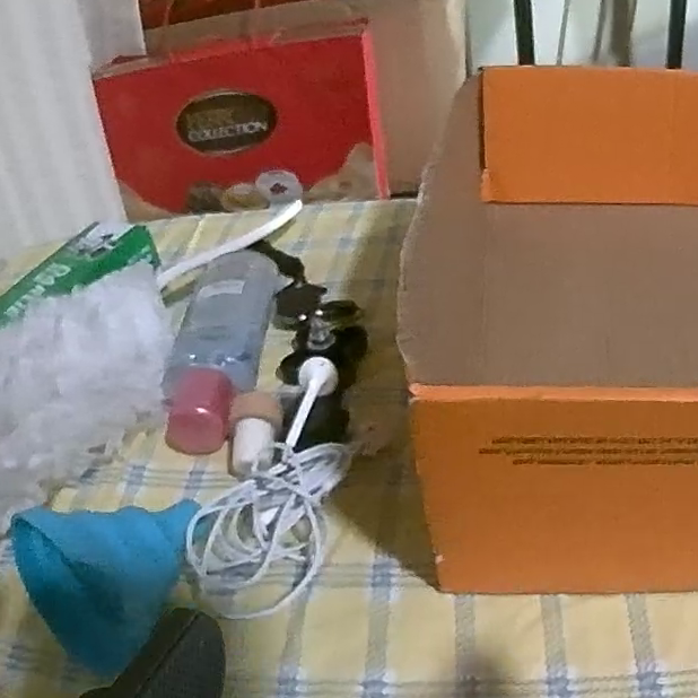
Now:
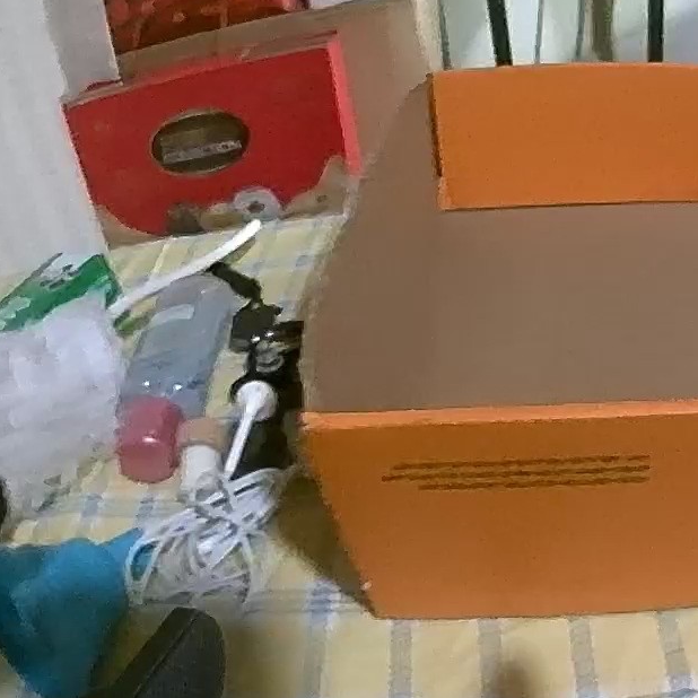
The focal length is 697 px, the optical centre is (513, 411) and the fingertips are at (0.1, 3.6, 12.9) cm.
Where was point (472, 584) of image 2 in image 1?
[539, 559]
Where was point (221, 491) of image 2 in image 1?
[284, 464]
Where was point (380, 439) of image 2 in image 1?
[479, 412]
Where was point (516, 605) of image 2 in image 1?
[578, 582]
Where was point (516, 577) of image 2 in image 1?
[580, 554]
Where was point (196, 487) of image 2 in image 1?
[256, 459]
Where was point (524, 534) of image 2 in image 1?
[601, 511]
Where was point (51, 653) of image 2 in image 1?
[99, 622]
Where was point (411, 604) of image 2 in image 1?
[479, 578]
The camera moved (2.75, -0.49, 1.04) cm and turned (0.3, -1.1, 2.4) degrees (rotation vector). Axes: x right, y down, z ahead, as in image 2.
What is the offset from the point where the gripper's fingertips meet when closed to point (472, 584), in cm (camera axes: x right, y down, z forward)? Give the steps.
Match in image 1: (539, 559)
Lens distortion: small
With the camera's turn undone = (539, 559) rotated by (-0.3, 1.1, -2.4) degrees = (559, 561)
Disparity in x = 559 - 472 = 87 px
Pixels from centre = 559 - 513 = 46 px
Depth = (focal length · move right - pixels from centre · move ahead) / disparity = (697 · 2.75 - 46 · 1.04) / 87 = (1916.75 - 47.84) / 87 = 1868.91 / 87 = 21.5 cm
Right of the camera ≈ -1.3 cm
Down from the camera ≈ 5.5 cm
Offset = (right, down, depth) - fingertips = (-1.3, 5.5, 21.5) - (0.1, 3.6, 12.9) = (-1.4, 1.9, 8.6) cm
Would closing now pinch that exact spot? no
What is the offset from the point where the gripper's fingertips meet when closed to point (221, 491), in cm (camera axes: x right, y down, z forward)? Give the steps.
Match in image 1: (284, 464)
Lens distortion: too large to triangulate
Depth ≈ 24.1 cm
Right of the camera ≈ -10.8 cm
Down from the camera ≈ 3.0 cm
Offset = (right, down, depth) - fingertips = (-10.8, 3.0, 24.1) - (0.1, 3.6, 12.9) = (-10.9, -0.6, 11.2) cm
Would closing now pinch that exact spot? no
